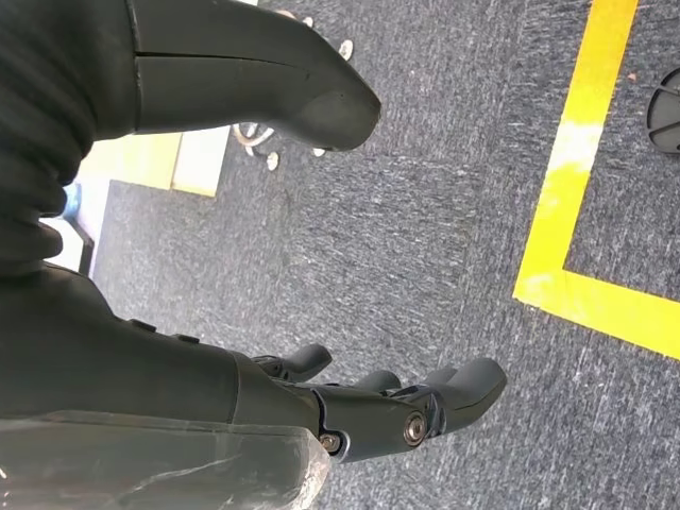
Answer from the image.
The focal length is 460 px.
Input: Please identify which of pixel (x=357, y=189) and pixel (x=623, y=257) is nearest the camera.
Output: pixel (x=623, y=257)
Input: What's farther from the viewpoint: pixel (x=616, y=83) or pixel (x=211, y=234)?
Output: pixel (x=211, y=234)
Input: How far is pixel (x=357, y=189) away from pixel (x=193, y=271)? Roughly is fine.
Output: 657 mm
